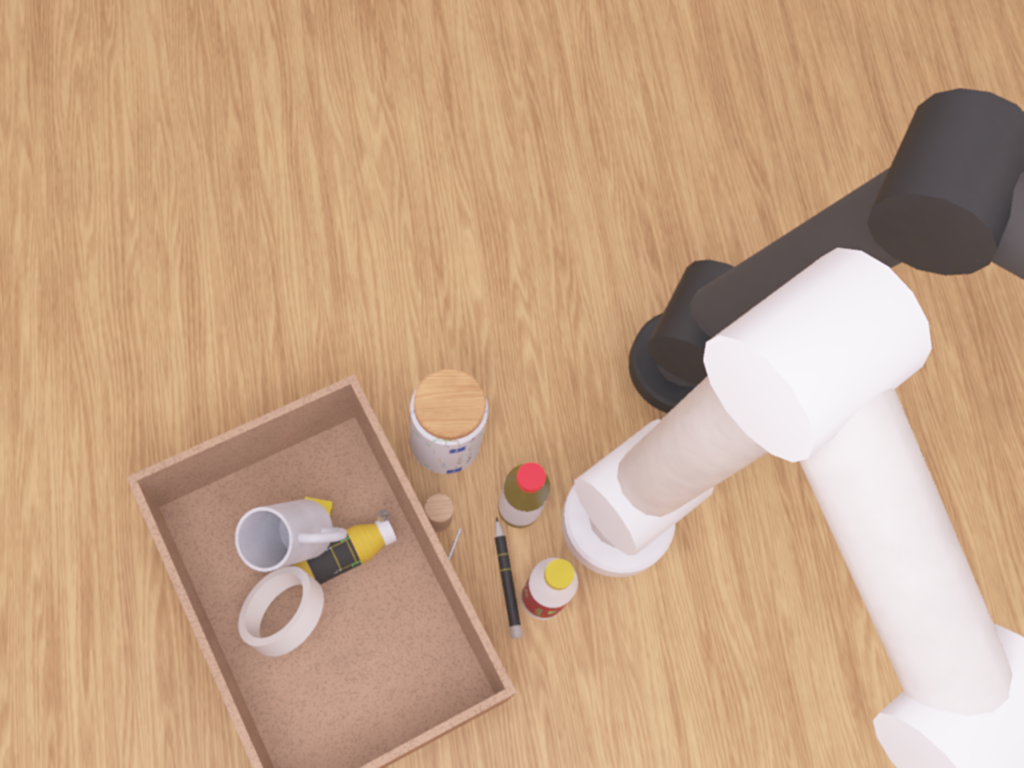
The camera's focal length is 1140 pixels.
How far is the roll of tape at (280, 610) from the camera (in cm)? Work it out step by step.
Real span ~ 9.1 cm
Edges: (254, 648), (307, 574)
Apparent span = sqrt((307 - 254)**2 + (648 - 574)**2) = 91 px
Distance from the camera = focal length * real span / apparent span = 1140 * 9.1 / 91 = 114.0 cm
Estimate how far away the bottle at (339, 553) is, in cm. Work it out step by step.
Real span ~ 10.3 cm
Edges: (305, 570), (390, 528)
Apparent span = sqrt((390 - 305)**2 + (570 - 528)**2) = 95 px
Distance from the camera = focal length * real span / apparent span = 1140 * 10.3 / 95 = 123.6 cm
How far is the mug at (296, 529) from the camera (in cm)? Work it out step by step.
Real span ~ 10.3 cm
Edges: (237, 547), (330, 519)
Apparent span = sqrt((330 - 237)**2 + (547 - 519)**2) = 97 px
Distance from the camera = focal length * real span / apparent span = 1140 * 10.3 / 97 = 121.1 cm
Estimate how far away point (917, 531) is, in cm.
75.0
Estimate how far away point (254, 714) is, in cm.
123.2
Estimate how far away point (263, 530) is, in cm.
122.3
